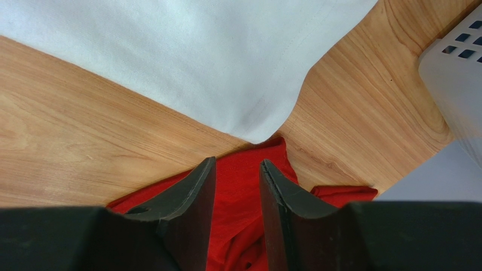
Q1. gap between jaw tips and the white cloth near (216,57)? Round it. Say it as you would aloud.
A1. six centimetres

